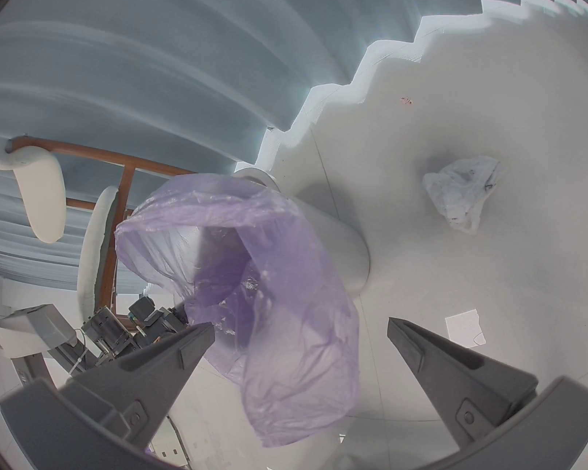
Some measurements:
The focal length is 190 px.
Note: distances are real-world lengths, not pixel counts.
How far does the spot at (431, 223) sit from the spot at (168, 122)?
0.653 metres.
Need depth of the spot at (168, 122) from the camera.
0.408 metres.
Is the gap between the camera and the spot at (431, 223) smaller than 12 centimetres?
Nope.
